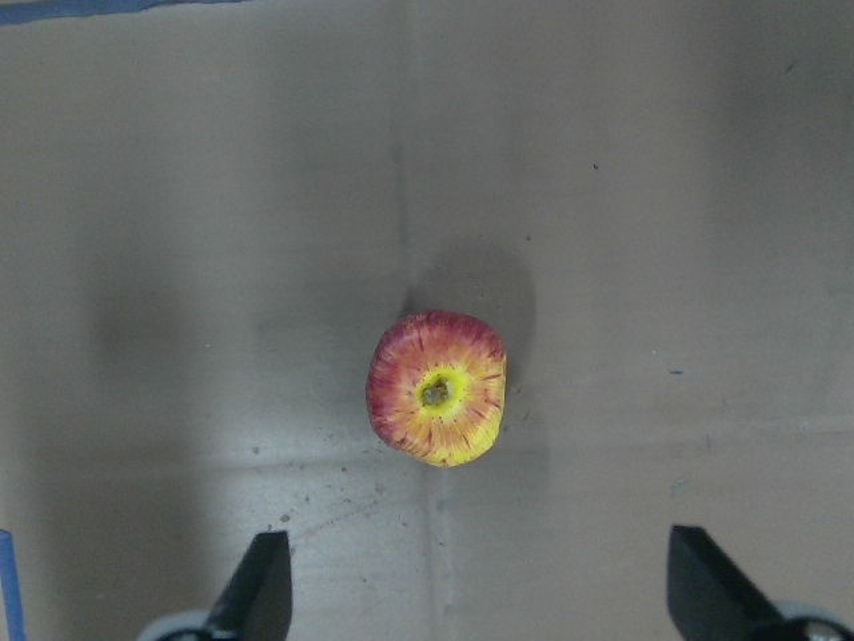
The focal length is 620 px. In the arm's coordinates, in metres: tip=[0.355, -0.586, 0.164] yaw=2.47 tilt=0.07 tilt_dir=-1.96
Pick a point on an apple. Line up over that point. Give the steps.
Apple: pixel (434, 393)
Going straight down, the gripper lands at: (465, 451)
Gap right in the image: about -0.013 m
Gap up in the image: about 0.026 m
Image right, in the arm's axes = (cos(yaw), sin(yaw)) = (cos(2.47), sin(2.47)) = (-0.783, 0.622)
Image up, in the arm's axes = (-sin(yaw), cos(yaw)) = (-0.622, -0.783)
Move = gap right * image right + gap up * image up = -0.013 * (-0.783, 0.622) + 0.026 * (-0.622, -0.783) = (-0.006, -0.028) m
Goal = tip + move = (0.355, -0.586) + (-0.006, -0.028) = (0.349, -0.614) m
Distance to move = sqrt((-0.006)^2 + (-0.028)^2) = 0.029 m
Lined up before moving (within 0.02 m)? 0.029 >= 0.02, so no
